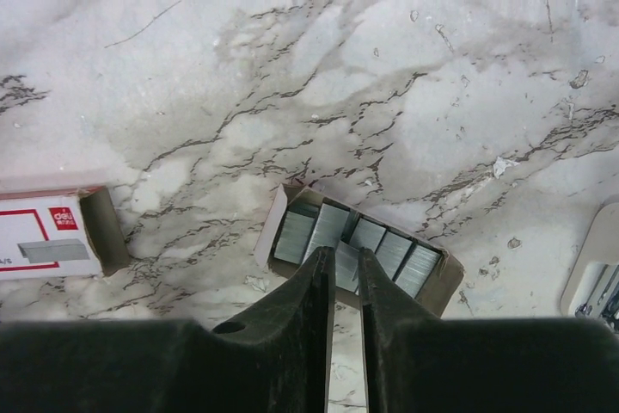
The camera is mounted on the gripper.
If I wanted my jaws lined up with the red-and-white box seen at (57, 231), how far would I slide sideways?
11.9 centimetres left, roughly.
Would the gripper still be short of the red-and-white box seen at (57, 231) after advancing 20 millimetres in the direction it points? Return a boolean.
false
